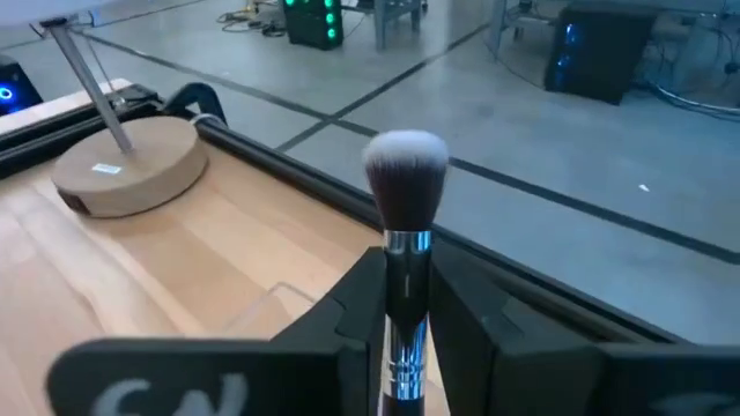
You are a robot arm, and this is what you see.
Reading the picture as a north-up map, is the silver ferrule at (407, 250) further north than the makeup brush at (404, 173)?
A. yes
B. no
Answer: B.
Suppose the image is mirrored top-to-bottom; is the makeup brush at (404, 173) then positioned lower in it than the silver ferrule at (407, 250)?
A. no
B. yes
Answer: B.
